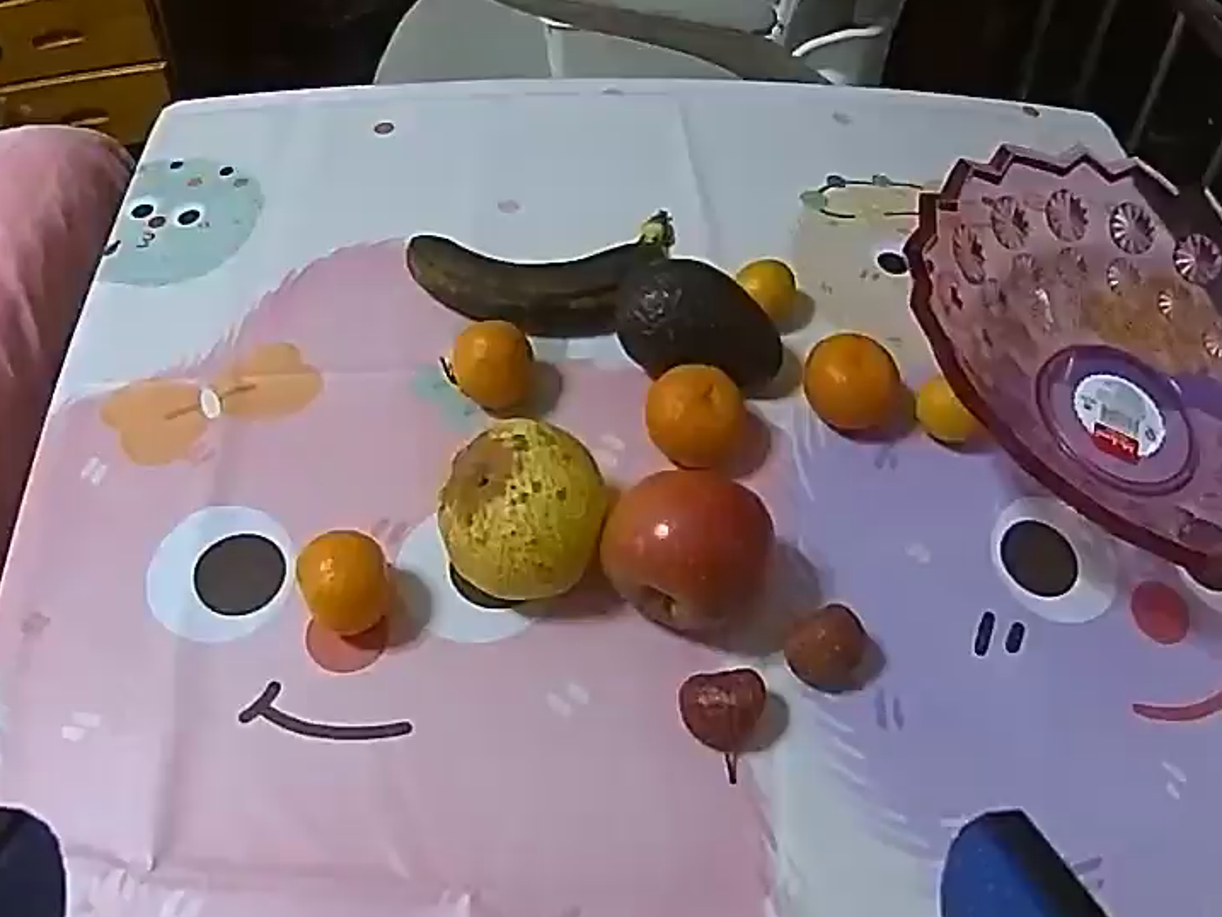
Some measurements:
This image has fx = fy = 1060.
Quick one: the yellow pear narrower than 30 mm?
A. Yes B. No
B.
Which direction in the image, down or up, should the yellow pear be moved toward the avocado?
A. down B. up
B.
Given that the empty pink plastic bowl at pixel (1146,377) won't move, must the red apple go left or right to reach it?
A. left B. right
B.
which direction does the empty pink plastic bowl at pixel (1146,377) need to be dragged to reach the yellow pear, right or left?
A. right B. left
B.
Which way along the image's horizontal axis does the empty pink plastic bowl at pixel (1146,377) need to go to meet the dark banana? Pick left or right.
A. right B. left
B.
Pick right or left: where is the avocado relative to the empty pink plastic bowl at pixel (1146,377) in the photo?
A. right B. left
B.
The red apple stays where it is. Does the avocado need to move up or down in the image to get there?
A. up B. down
B.
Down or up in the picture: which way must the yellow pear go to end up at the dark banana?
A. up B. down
A.
